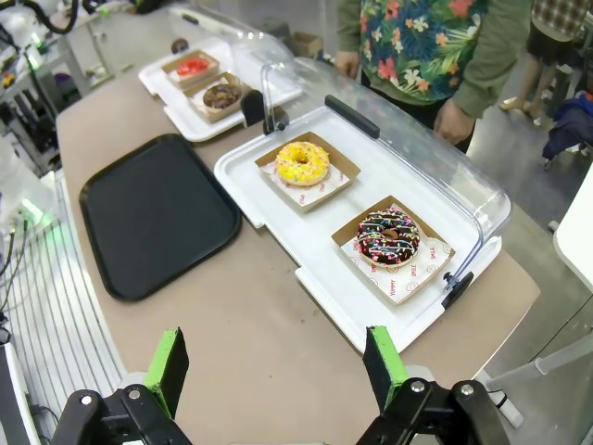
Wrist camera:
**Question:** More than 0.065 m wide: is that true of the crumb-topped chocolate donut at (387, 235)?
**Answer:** Yes.

